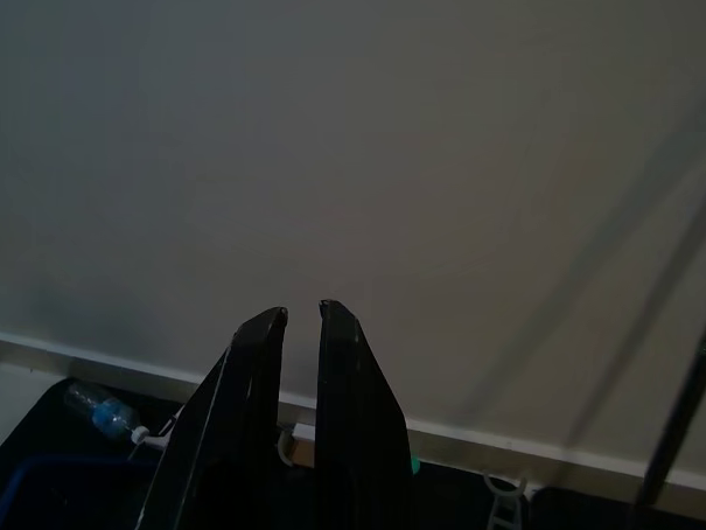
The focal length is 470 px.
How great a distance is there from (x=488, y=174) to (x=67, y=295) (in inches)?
29.04

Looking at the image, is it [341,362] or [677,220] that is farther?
[677,220]

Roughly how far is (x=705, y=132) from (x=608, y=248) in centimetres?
13.5

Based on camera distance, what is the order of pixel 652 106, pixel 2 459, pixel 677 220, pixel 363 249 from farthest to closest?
1. pixel 2 459
2. pixel 363 249
3. pixel 677 220
4. pixel 652 106

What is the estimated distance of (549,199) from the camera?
0.465m

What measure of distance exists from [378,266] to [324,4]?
0.294 metres

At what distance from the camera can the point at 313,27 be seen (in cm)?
40.8

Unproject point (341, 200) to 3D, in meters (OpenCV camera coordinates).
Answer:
(-0.013, -0.072, 0.525)

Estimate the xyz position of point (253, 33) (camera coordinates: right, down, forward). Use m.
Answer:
(-0.091, -0.211, 0.423)

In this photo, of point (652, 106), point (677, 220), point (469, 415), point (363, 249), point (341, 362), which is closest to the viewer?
point (341, 362)

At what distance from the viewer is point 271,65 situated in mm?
440

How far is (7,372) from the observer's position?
41.01 inches

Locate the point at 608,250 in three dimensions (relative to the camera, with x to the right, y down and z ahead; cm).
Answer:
(26.3, -1.5, 48.8)

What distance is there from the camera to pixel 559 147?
0.429 metres

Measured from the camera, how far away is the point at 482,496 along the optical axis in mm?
793

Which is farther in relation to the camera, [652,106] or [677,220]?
[677,220]

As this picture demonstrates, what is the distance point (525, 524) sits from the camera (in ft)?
2.488

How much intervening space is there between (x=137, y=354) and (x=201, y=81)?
1.969 ft

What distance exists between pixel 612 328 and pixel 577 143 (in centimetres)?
24.7

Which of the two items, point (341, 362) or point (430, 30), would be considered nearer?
point (341, 362)

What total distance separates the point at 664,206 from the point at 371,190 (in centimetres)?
28.0

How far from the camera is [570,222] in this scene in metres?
0.477

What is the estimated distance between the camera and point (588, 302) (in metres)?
0.538
